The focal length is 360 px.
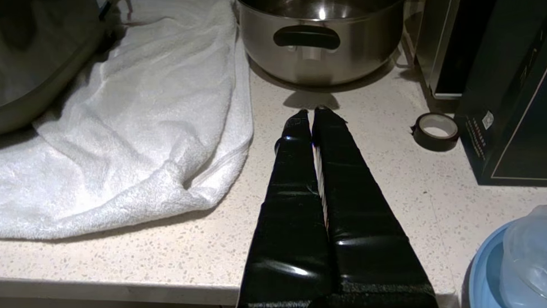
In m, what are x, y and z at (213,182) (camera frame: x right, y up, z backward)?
(-0.067, -0.031, -0.401)

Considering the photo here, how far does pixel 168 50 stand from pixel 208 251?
0.376 m

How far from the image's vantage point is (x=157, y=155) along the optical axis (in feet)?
1.414

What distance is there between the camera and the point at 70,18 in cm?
49.1

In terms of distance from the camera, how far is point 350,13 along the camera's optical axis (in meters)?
0.613

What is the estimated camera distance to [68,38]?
48.9 centimetres

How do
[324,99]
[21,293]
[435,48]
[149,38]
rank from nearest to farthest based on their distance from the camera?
[21,293], [435,48], [324,99], [149,38]

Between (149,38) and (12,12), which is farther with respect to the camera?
(149,38)

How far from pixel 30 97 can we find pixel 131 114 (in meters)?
0.113

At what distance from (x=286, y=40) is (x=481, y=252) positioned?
28.3cm

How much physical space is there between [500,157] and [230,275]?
296mm

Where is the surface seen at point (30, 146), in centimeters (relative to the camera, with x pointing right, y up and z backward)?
(-30.1, 1.0, -45.5)

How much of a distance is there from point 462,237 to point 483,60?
19.2 centimetres

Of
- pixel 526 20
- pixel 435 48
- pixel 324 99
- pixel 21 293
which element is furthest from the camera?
pixel 324 99

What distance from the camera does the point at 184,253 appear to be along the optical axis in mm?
357

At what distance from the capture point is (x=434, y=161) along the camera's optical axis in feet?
1.368

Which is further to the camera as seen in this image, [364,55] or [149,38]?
[149,38]

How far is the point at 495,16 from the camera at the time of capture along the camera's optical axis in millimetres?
355

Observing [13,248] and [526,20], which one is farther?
[13,248]

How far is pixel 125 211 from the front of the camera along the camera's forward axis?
0.357 meters

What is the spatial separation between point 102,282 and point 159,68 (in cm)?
33.7

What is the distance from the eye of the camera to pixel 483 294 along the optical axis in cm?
29.9

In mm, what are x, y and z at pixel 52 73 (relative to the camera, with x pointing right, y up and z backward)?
(-282, 103, -464)
